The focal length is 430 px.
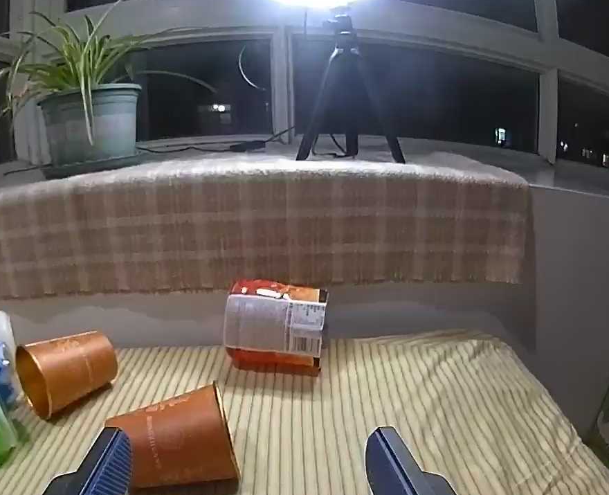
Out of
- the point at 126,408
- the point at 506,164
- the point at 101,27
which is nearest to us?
the point at 126,408

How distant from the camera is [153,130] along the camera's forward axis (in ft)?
3.75

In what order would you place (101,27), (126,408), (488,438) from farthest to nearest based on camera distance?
(101,27) → (126,408) → (488,438)

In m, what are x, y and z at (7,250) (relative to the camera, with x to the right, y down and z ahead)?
(-0.342, -0.011, 0.411)

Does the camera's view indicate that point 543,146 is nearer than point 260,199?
No

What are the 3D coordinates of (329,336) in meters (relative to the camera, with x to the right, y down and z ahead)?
(0.029, 0.102, 0.488)

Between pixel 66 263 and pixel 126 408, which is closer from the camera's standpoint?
pixel 126 408

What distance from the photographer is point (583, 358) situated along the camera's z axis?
0.57m

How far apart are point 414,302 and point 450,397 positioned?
15.4 centimetres

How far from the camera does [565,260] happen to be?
51.1 centimetres

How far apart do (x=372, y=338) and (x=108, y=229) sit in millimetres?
325

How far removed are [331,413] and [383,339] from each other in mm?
139

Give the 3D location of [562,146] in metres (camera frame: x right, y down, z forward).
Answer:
(0.914, -0.392, 1.282)

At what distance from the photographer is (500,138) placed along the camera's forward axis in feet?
4.17

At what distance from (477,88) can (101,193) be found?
119.5cm

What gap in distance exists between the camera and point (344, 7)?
48.8cm

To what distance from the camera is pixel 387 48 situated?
1144 mm

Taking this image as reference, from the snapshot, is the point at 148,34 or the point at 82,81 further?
the point at 148,34

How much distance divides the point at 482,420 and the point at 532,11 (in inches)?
56.47

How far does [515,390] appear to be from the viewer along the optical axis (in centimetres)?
36.8

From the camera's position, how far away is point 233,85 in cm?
113.1

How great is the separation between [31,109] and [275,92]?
687 millimetres

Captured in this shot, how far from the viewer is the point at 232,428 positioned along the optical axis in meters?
0.32
